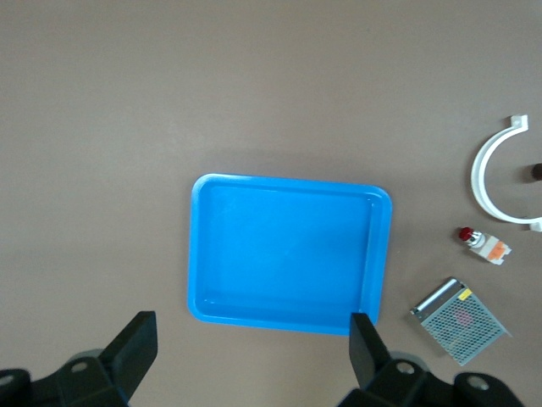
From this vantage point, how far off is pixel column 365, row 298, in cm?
Roughly 58.0 cm
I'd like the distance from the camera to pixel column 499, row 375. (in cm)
Roughly 60.4 cm
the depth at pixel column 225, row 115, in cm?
Roughly 56.0 cm
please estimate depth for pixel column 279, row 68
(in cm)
Roughly 54.7 cm
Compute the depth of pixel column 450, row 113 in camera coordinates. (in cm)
Roughly 54.7 cm
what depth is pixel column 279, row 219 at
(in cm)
Roughly 57.9 cm
